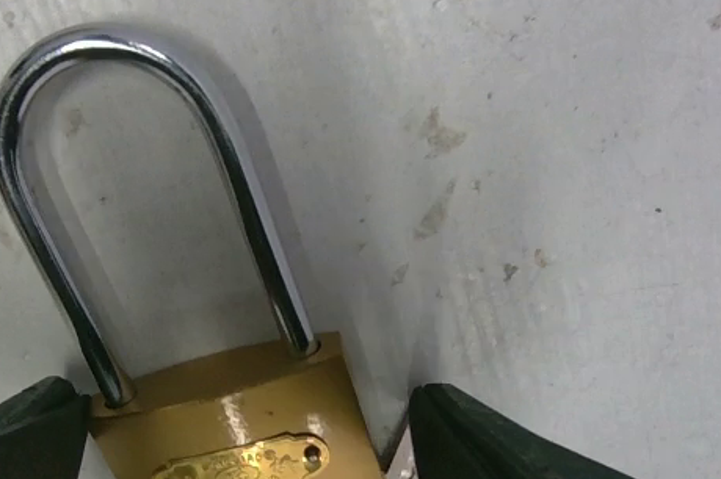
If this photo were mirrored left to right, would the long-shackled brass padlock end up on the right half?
Yes
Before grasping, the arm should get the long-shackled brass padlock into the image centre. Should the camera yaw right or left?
Left
